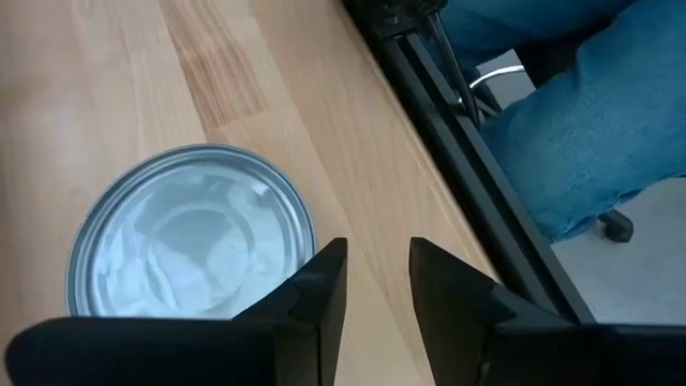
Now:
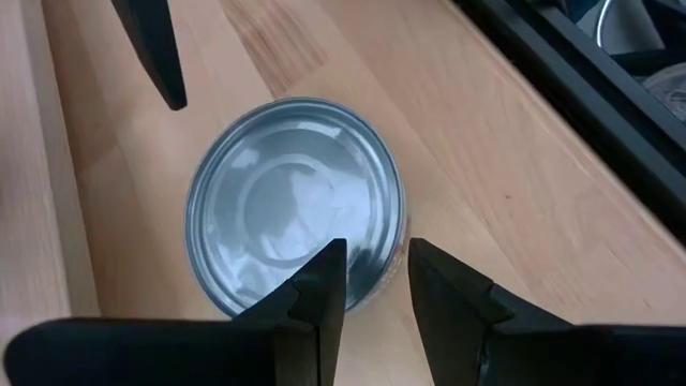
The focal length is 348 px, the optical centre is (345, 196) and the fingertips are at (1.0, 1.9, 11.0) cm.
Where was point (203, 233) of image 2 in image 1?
[92, 269]
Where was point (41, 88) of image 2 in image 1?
out of view
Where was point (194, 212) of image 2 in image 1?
[85, 246]
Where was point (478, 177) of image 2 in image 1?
[386, 251]
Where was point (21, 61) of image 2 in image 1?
out of view
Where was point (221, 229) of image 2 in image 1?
[115, 270]
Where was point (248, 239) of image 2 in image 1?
[146, 284]
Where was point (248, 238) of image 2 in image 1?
[146, 282]
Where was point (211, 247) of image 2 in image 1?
[99, 285]
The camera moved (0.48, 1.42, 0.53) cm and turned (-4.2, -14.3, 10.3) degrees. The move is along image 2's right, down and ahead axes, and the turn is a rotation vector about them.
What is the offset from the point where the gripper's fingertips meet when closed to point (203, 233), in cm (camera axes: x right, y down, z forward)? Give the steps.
Same point in image 1: (92, 269)
Lens distortion: small
Without the rotation = (92, 269) rotated by (4.2, 14.3, -10.3) degrees = (221, 266)
Disparity in y = 266 - 233 = 33 px
Pixels from centre = 266 - 196 = 70 px
Depth = (focal length × move down - pixels from centre × move ahead) / disparity = (348 × 1.42 - 70 × 0.53) / 33 = (494.16 - 37.1) / 33 = 457.06 / 33 = 13.9 cm
Right of the camera = (x - centre x) × depth / focal length = (203 - 345) × 13.9 / 348 = -5.7 cm
Down from the camera = (y - centre y) × depth / focal length = (233 - 196) × 13.9 / 348 = 1.5 cm
From the fingertips = (right, down, depth) - fingertips = (-5.7, 1.5, 13.9) - (1.0, 1.9, 11.0) = (-6.7, -0.4, 2.9) cm
Between the fingers? no
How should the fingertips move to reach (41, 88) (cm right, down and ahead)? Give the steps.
Same point in image 1: out of view, so can't triangulate
Estimated depth ≈ 16.9 cm
Right of the camera ≈ -15.0 cm
Down from the camera ≈ -5.3 cm
From the fingertips = (right, down, depth) - fingertips = (-15.0, -5.3, 16.9) - (1.0, 1.9, 11.0) = (-16.0, -7.2, 5.9) cm
Between the fingers? no
